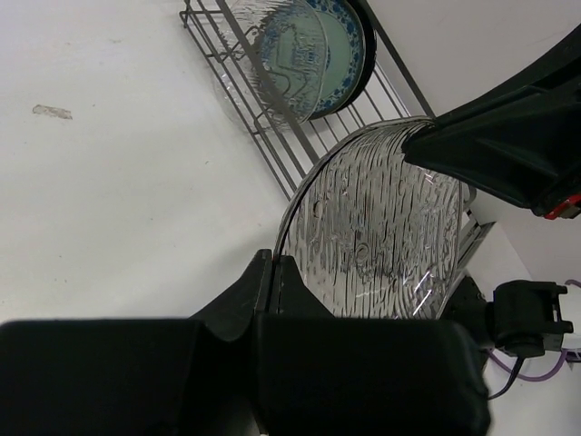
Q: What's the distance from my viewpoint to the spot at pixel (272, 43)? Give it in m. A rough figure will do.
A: Depth: 0.45 meters.
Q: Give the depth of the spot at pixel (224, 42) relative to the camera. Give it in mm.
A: That's 465 millimeters.
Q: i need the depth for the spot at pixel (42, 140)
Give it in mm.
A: 312 millimeters, roughly.
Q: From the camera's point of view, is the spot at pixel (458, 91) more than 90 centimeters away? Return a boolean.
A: False
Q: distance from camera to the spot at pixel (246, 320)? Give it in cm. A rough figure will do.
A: Maybe 8 centimeters.
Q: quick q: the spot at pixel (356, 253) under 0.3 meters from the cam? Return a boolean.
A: True
